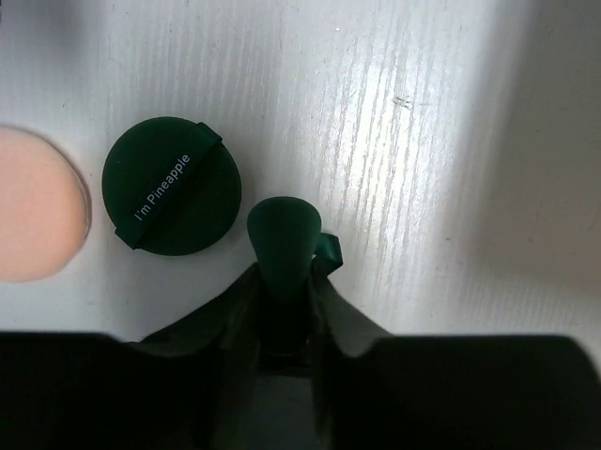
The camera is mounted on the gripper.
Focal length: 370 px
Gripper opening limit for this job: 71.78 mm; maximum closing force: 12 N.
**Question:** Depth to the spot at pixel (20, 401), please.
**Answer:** 30 mm

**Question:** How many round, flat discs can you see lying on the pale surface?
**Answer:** Two

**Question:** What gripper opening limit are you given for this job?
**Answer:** 71.78 mm

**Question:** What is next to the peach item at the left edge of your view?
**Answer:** A dark green disc with white writing on its strap is next to it.

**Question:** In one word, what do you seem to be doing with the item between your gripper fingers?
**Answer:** Grasping

